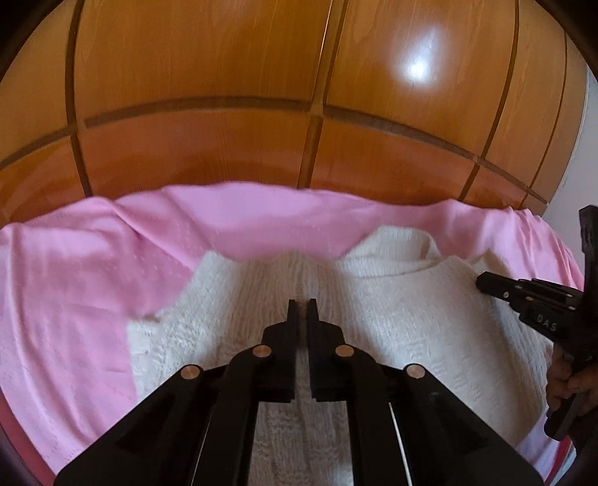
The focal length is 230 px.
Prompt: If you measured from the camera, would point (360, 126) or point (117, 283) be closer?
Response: point (117, 283)

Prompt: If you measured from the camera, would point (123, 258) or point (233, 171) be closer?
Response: point (123, 258)

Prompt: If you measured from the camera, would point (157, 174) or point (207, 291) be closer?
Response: point (207, 291)

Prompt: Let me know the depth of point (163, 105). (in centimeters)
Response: 23.0

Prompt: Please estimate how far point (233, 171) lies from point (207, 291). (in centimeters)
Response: 23.5

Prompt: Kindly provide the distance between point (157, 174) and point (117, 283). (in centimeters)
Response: 20.0

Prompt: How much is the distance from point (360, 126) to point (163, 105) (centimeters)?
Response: 29.3

